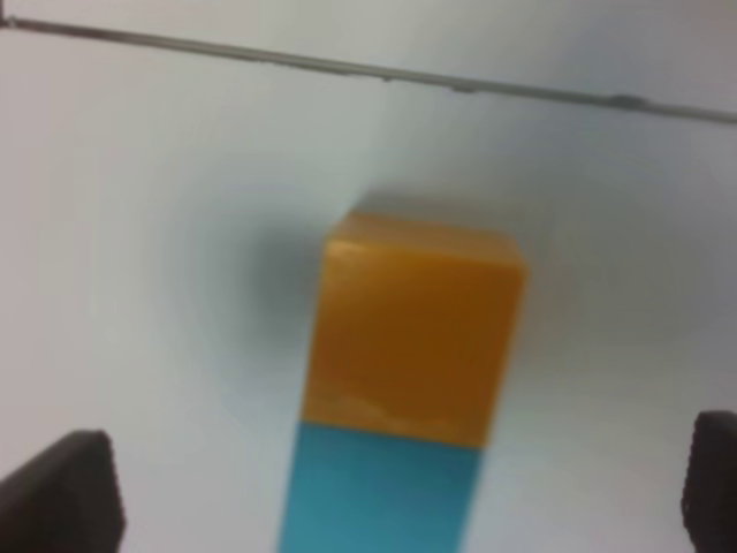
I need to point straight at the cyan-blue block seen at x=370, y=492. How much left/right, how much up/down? Go 0.2 centimeters to the left and 2.8 centimeters down.
